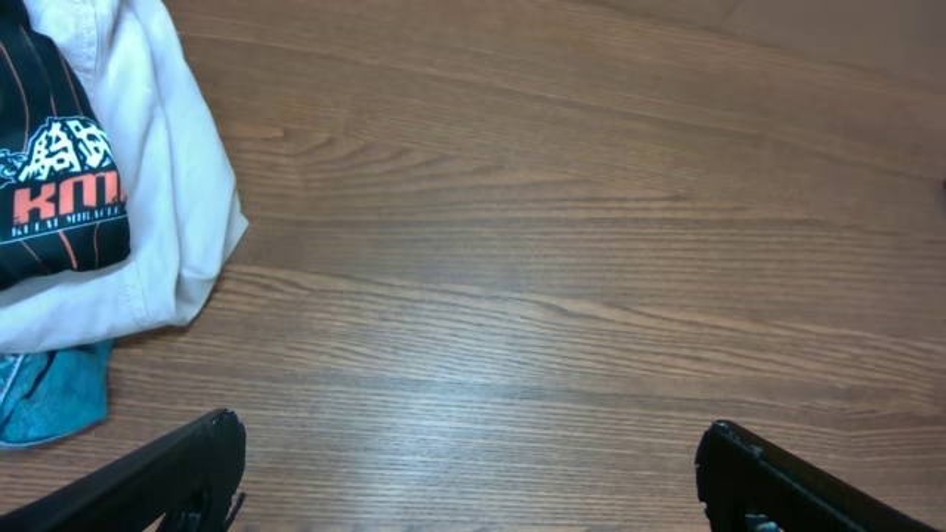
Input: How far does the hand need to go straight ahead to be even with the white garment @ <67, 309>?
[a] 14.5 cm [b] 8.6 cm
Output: a
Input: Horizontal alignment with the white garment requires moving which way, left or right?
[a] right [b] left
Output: b
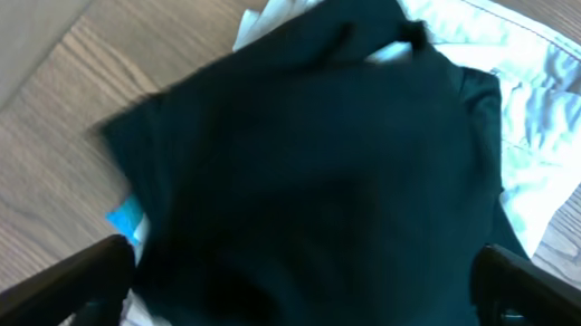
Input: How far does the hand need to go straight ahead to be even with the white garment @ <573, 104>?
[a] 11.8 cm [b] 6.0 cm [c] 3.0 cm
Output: a
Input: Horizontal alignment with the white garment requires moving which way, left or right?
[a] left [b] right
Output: b
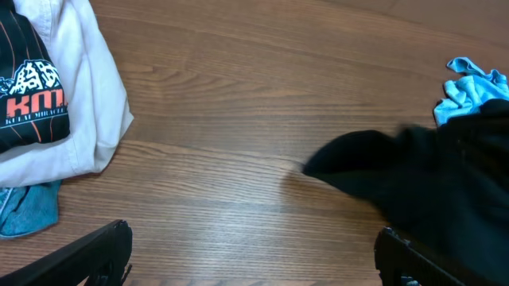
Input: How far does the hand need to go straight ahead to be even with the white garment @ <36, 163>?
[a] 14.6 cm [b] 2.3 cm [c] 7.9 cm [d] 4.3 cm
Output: a
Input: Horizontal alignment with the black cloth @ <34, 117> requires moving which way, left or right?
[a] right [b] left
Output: b
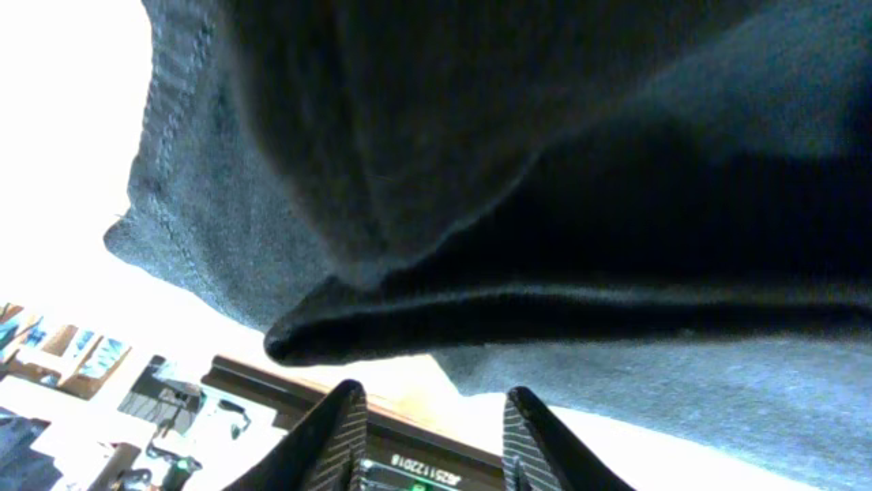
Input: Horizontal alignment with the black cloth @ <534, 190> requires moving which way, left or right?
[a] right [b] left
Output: a
